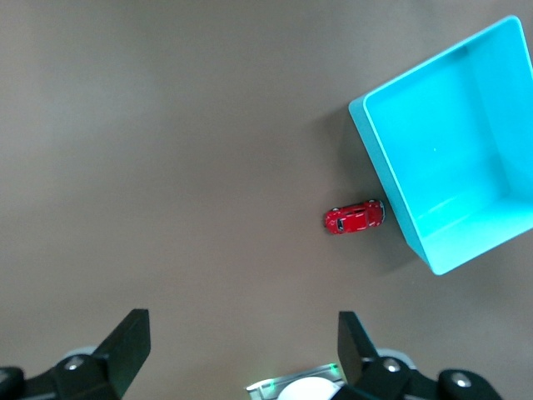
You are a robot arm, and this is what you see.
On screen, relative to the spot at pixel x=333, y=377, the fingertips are higher.
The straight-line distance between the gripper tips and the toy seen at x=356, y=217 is 39cm.
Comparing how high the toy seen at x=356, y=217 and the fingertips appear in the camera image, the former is higher.
